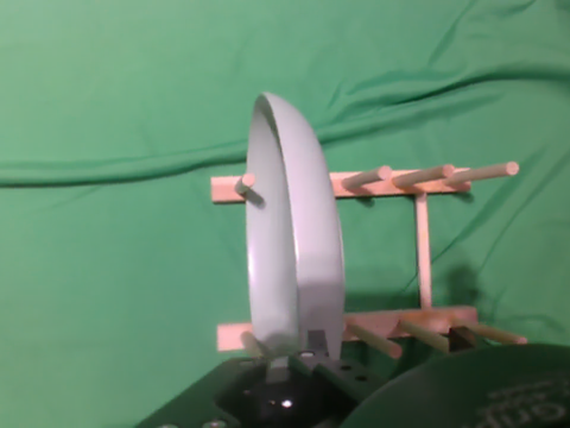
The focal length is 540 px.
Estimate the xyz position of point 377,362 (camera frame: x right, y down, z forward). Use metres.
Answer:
(0.074, 0.119, 0.431)

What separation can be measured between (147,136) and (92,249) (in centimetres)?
9.4

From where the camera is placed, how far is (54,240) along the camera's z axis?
1.314 feet

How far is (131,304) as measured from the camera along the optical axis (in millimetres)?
407

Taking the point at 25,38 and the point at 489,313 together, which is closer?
the point at 25,38

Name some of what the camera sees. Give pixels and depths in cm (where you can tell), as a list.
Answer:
- dish [292, 238]
- rack [422, 178]: 36.9 cm

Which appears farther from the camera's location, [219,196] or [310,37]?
[310,37]

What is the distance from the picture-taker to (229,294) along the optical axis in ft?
1.376

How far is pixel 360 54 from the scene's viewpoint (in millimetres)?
442

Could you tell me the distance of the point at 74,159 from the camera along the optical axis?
0.403 meters

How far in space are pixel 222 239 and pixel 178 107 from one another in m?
0.107

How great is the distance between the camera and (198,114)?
420 mm

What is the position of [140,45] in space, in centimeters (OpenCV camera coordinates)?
(-11.0, -12.8, 41.4)

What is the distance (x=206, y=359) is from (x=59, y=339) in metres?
0.107

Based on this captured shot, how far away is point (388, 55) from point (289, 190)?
0.261 metres

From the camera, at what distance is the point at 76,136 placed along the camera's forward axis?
0.404 metres

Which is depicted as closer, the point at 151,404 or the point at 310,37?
the point at 151,404

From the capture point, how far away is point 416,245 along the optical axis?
0.445 metres
